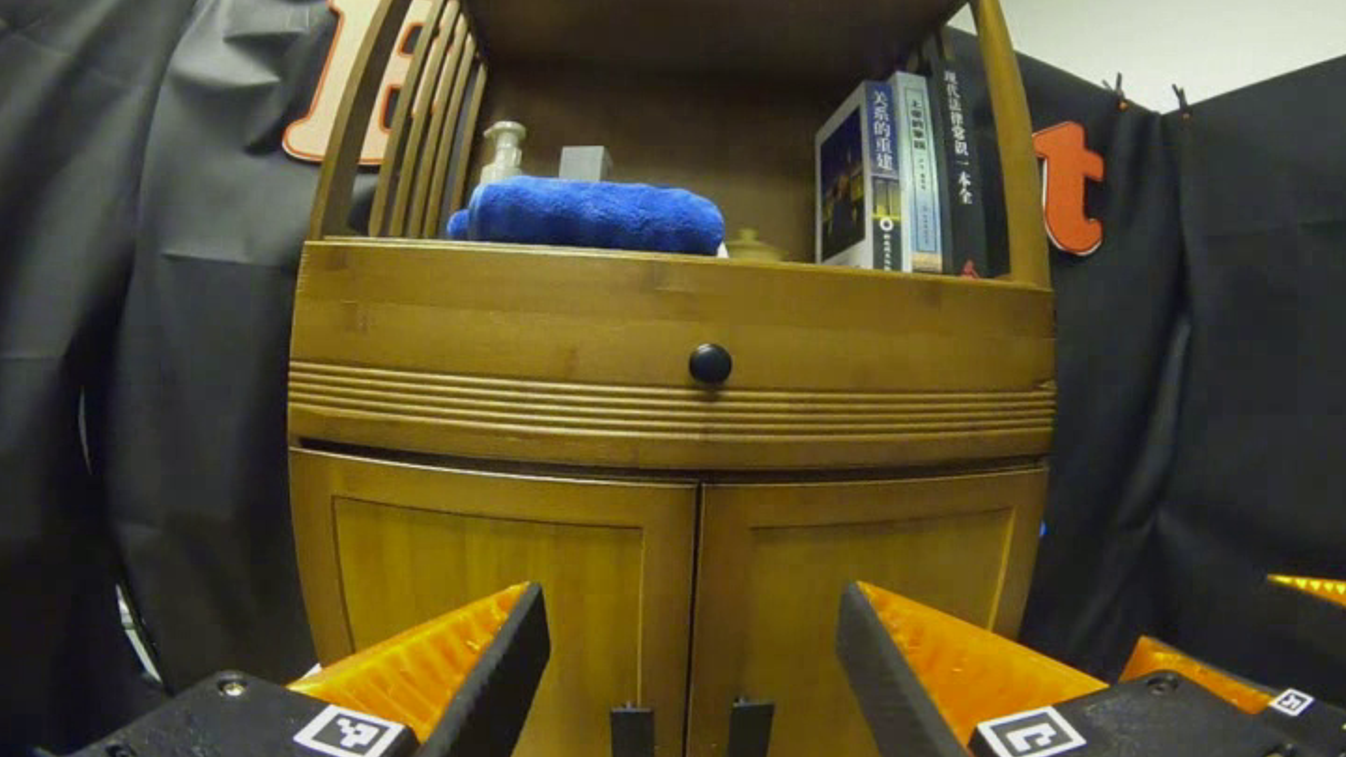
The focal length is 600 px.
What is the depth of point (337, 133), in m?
0.353
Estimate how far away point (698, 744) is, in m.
0.344
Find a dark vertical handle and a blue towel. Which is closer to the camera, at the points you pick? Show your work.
Dark vertical handle: at (752, 714), depth ~ 33.7 cm
Blue towel: at (587, 214), depth ~ 37.8 cm
Depths: 33.7 < 37.8
Closer to the camera: dark vertical handle
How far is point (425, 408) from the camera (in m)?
0.321
